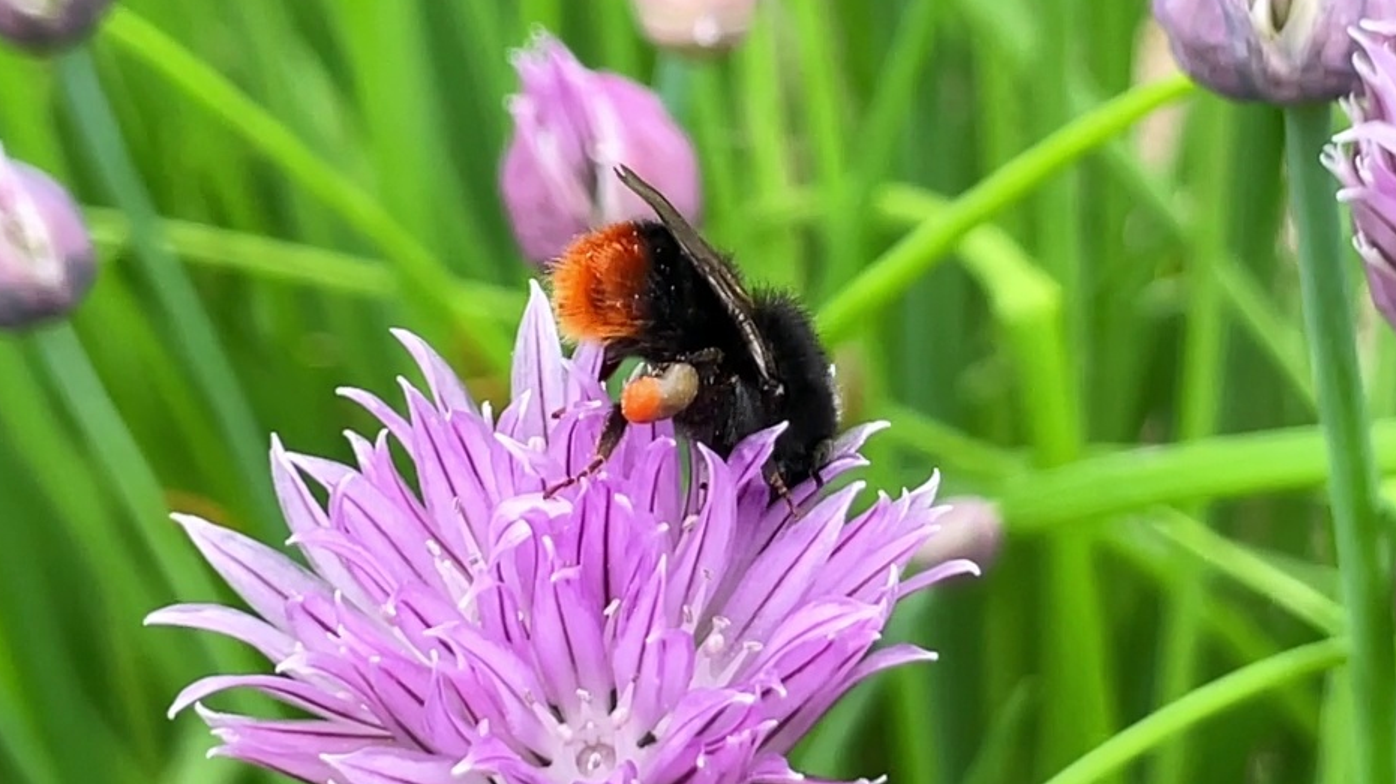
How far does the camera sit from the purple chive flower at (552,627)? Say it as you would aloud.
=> thirteen centimetres
